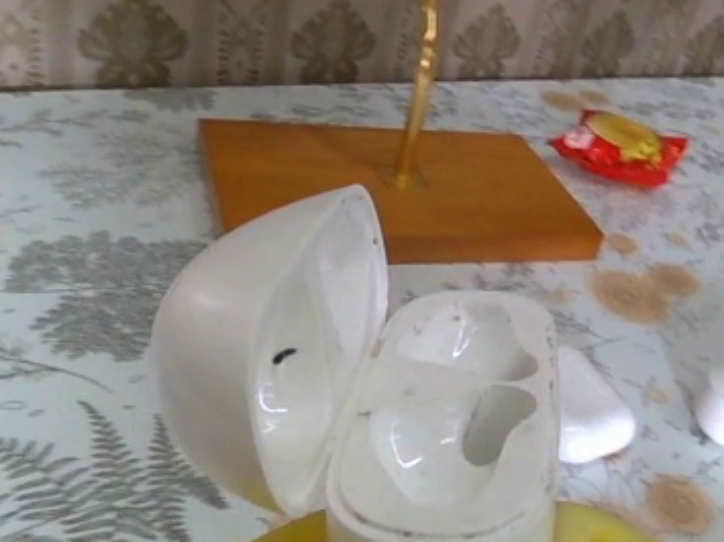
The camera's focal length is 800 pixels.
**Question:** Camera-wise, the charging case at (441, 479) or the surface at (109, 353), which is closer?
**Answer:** the charging case at (441, 479)

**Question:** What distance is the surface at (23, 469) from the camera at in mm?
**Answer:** 277 millimetres

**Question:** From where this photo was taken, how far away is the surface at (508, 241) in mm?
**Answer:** 425 millimetres

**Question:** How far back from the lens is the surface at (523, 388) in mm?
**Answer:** 79 millimetres

